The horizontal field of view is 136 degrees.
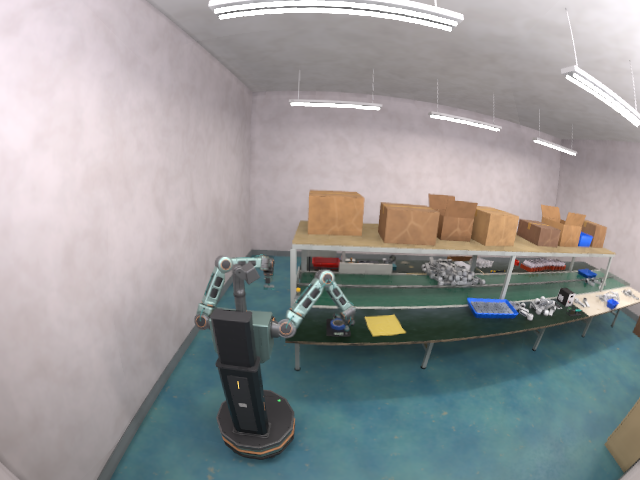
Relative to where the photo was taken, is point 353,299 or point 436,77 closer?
point 353,299

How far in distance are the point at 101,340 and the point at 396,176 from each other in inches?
200.97

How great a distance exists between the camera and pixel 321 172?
5007 mm

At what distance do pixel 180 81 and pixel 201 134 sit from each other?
75.5cm

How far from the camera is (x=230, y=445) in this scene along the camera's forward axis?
4.684 feet

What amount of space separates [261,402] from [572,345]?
12.963 feet

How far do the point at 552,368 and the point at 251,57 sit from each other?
17.316 ft

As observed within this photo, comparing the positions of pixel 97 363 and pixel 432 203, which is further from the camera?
pixel 432 203

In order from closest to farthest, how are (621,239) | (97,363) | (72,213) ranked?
(72,213)
(97,363)
(621,239)

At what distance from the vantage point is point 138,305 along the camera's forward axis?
5.745 ft

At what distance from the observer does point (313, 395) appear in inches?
82.95

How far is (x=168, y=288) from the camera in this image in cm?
224.3

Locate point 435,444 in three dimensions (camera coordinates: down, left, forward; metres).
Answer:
(1.581, -0.893, 1.528)

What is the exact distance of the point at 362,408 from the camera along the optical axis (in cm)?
196.2

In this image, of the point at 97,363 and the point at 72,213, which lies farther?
the point at 97,363

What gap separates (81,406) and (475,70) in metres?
4.871

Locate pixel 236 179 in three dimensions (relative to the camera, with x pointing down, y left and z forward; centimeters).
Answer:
(-99.7, 137.6, 422.2)

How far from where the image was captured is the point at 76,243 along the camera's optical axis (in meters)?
1.113

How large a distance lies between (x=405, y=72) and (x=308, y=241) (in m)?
2.862

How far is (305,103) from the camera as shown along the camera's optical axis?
10.631 feet

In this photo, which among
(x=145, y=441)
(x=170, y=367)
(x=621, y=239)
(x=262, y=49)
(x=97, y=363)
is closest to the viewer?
(x=97, y=363)

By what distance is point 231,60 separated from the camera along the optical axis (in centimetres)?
283.9

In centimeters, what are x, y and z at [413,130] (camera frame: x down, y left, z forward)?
(-213.0, -181.8, 473.4)
